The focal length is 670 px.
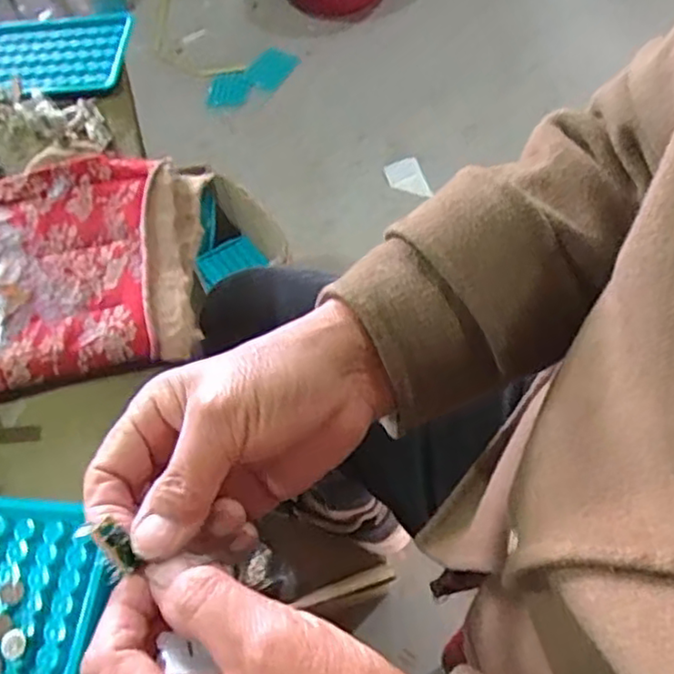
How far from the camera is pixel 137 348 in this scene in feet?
1.259

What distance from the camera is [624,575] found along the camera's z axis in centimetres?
21.3

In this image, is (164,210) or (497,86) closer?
(164,210)

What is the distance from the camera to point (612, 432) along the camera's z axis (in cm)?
24.9

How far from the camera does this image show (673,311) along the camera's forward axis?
211 mm

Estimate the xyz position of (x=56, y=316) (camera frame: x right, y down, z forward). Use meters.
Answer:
(-0.170, -0.013, 0.403)

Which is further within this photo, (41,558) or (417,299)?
(41,558)

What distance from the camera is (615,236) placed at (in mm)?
306

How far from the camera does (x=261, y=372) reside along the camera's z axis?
0.257 metres

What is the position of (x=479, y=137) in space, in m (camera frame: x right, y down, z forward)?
(0.304, -0.424, 1.461)

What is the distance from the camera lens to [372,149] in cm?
140.2

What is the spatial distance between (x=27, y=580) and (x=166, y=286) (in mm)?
179

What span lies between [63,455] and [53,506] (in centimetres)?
4.8

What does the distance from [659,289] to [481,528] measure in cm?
20.6

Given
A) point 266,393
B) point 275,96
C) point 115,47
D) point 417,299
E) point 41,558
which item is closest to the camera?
point 266,393

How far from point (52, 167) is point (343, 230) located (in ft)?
3.199

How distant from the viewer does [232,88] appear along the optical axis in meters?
1.587

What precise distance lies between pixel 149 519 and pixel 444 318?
14.5 centimetres

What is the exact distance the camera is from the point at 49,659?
0.956ft

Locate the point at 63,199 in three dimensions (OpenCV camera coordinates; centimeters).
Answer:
(-18.2, -9.1, 44.8)

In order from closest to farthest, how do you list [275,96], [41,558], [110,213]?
1. [41,558]
2. [110,213]
3. [275,96]

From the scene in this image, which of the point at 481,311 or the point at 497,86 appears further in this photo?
the point at 497,86
